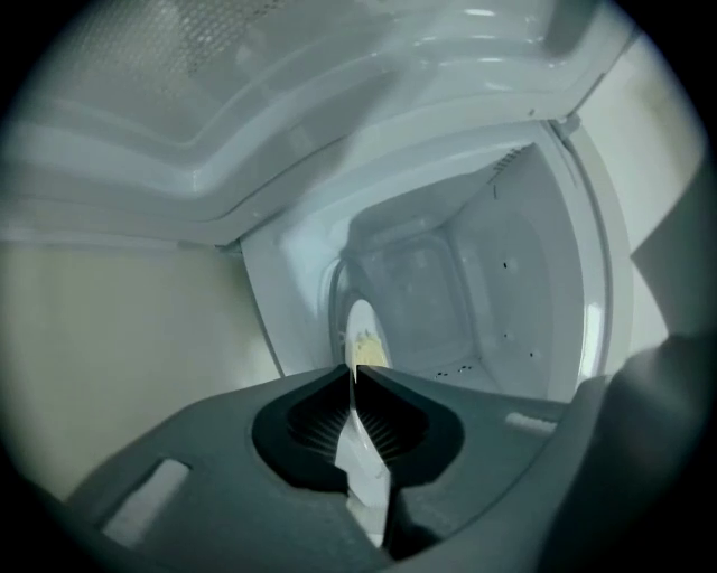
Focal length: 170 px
- point (282, 357) camera depth: 10 cm
- point (298, 358) vs point (503, 234) closest: Point (298, 358)
- estimated depth of point (485, 264): 22 cm
- less depth (point (323, 306) vs point (394, 337)): Point (323, 306)
- real distance point (323, 306) to point (503, 234): 20 cm
- point (446, 359) depth (from camera): 32 cm
